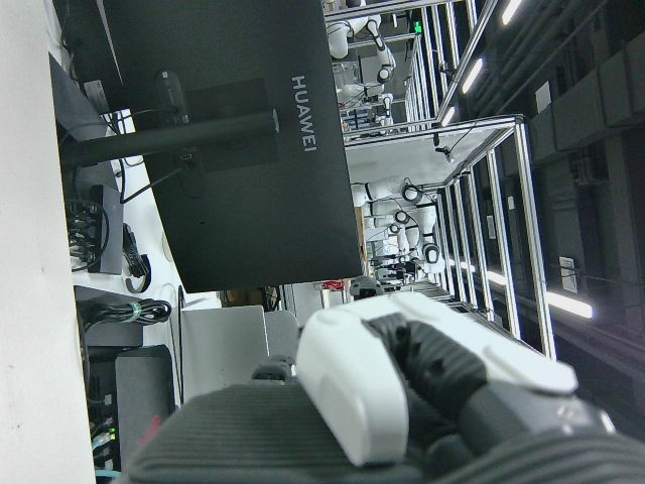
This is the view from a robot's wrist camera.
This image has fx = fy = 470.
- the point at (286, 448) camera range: 3.5 inches.
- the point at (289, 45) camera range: 25.3 inches.
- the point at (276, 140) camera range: 27.0 inches.
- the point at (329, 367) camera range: 3.6 inches.
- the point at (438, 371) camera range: 3.6 inches.
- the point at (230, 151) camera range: 27.8 inches.
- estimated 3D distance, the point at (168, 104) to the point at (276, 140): 6.5 inches.
